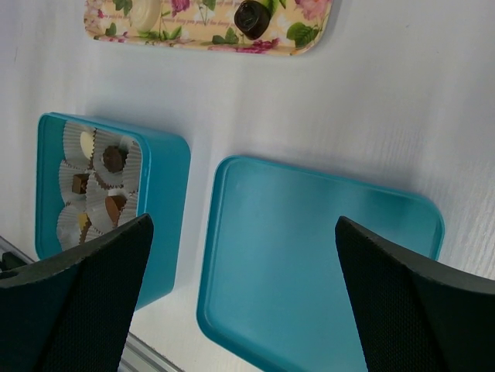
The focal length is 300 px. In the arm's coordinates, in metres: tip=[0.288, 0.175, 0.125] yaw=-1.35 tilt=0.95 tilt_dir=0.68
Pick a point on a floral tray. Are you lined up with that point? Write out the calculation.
Floral tray: at (174, 23)
Going straight down, the gripper lands at: (317, 201)
Error right in the picture ≈ -0.144 m
Error up in the picture ≈ 0.170 m
Picture right, in the arm's axes = (cos(yaw), sin(yaw)) = (cos(-1.35), sin(-1.35)) = (0.219, -0.976)
Picture up, in the arm's axes = (-sin(yaw), cos(yaw)) = (0.976, 0.219)
Move = error right × picture right + error up × picture up = -0.144 × (0.219, -0.976) + 0.170 × (0.976, 0.219) = (0.134, 0.178) m
Target = tip + move = (0.288, 0.175) + (0.134, 0.178) = (0.422, 0.353) m
Length of the move = √(0.134² + 0.178²) = 0.223 m
Lined up (within 0.02 m)? 0.223 ≥ 0.02, so no
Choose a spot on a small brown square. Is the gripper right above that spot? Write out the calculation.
Small brown square: at (80, 181)
Going straight down, the gripper lands at: (317, 201)
Error right in the picture ≈ -0.297 m
Error up in the picture ≈ 0.008 m
Picture right, in the arm's axes = (cos(yaw), sin(yaw)) = (cos(-1.35), sin(-1.35)) = (0.219, -0.976)
Picture up, in the arm's axes = (-sin(yaw), cos(yaw)) = (0.976, 0.219)
Move = error right × picture right + error up × picture up = -0.297 × (0.219, -0.976) + 0.008 × (0.976, 0.219) = (-0.057, 0.292) m
Target = tip + move = (0.288, 0.175) + (-0.057, 0.292) = (0.231, 0.467) m
Length of the move = √((-0.057)² + 0.292²) = 0.298 m
Lined up (within 0.02 m)? 0.298 ≥ 0.02, so no
